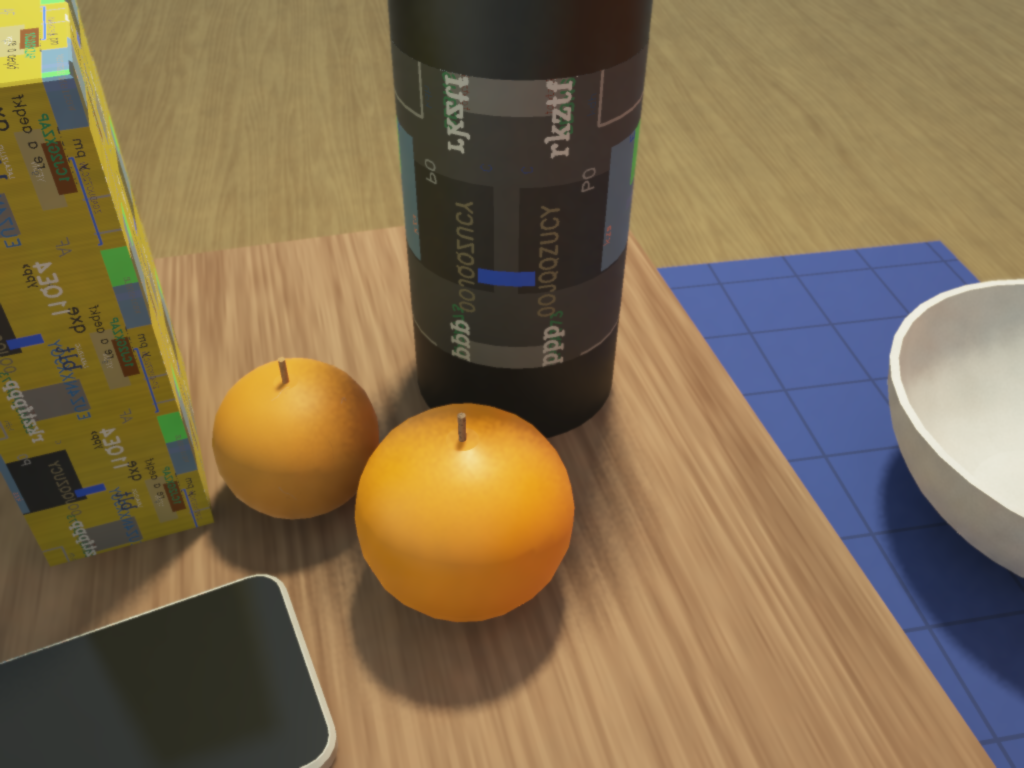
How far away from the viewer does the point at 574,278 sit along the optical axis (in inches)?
13.14

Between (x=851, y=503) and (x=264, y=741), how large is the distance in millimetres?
232

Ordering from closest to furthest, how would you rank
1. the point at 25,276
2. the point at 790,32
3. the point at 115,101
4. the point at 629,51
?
the point at 25,276 < the point at 629,51 < the point at 115,101 < the point at 790,32

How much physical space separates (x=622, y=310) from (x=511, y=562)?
202mm

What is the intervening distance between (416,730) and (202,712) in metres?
0.066

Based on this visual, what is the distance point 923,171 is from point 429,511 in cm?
193.4

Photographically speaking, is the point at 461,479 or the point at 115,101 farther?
the point at 115,101

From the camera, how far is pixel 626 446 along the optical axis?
1.248ft

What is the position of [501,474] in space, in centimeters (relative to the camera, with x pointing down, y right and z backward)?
(2.8, -0.3, -28.0)

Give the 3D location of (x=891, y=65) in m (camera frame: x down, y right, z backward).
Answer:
(-0.814, 0.969, -2.344)

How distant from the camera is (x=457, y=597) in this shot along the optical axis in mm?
281

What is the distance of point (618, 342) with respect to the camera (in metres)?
0.432

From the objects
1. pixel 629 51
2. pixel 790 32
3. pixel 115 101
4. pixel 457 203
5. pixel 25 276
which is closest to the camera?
pixel 25 276

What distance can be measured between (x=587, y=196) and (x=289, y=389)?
0.123 metres

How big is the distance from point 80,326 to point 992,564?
0.324 m

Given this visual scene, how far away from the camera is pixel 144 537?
33.9cm

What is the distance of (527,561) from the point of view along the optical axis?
282 mm

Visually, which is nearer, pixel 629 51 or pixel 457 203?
pixel 629 51

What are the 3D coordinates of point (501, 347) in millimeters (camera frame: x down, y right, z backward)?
(-14, -4, -349)

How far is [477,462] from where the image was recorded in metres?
0.281

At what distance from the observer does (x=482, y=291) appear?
0.334 meters

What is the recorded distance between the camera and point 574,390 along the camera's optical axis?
1.222ft

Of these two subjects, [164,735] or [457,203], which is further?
[457,203]
